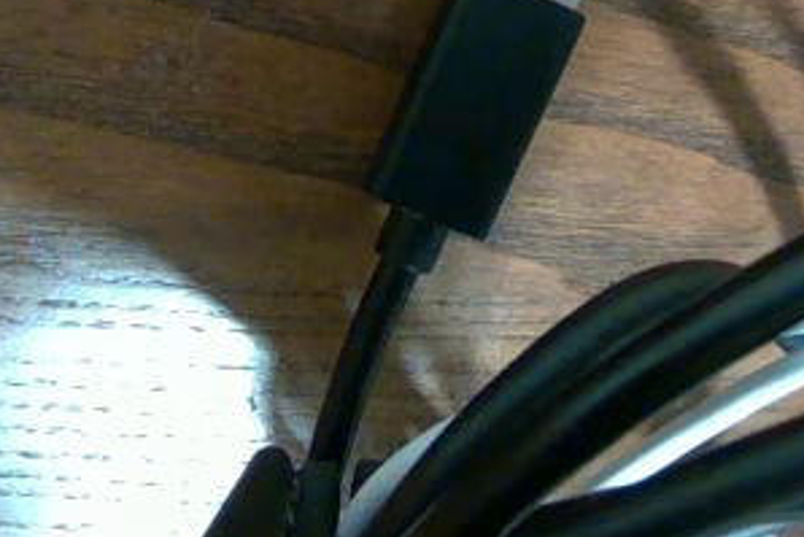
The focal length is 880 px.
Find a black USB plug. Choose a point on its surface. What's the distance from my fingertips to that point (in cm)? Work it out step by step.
Where the fingertips would meet: pixel (337, 500), depth ≈ 9.5 cm
Black USB plug: pixel (481, 90), depth ≈ 10.0 cm
Ahead = object depth - fingertip depth = 10.0 - 9.5 = 0.5 cm
Right of the fingertips ≈ 1.6 cm
Down from the fingertips ≈ -4.5 cm
Total distance = sqrt(ahead^2 + right^2 + down^2) = sqrt(0.5^2 + 1.6^2 + (-4.5)^2) = 4.8 cm
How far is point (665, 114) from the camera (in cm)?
11.1
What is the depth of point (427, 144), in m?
0.101
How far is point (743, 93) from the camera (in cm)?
11.2
